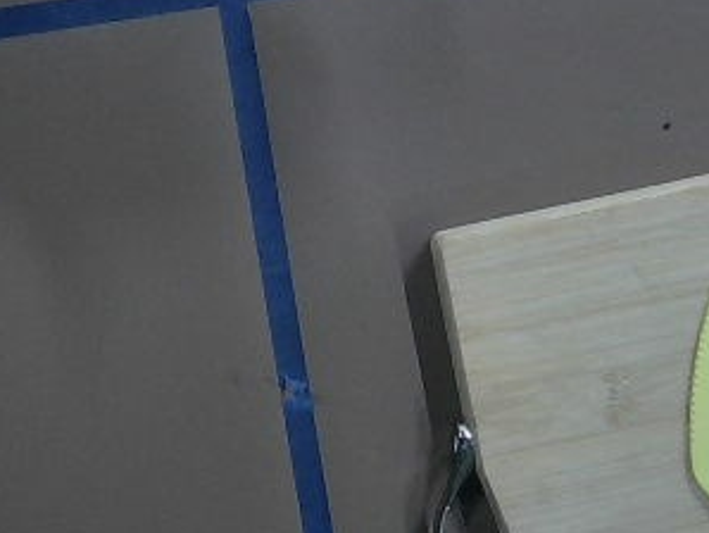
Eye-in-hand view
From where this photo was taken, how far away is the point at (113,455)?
36.9 cm

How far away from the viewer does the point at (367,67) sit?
36.4 cm

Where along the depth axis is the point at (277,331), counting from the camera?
36.9 cm

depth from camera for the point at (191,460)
37.1 cm

